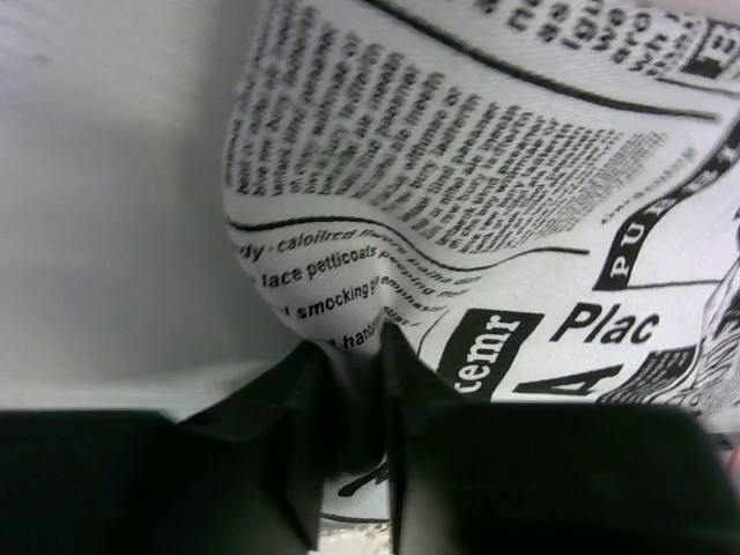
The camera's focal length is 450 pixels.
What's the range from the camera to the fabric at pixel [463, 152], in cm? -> around 9.7 cm
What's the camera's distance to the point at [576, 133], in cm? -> around 10.0 cm
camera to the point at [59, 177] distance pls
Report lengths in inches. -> around 3.5 in
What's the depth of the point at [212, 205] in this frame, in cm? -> around 10.7 cm
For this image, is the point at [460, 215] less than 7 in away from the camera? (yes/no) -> yes
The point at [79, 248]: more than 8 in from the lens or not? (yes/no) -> no
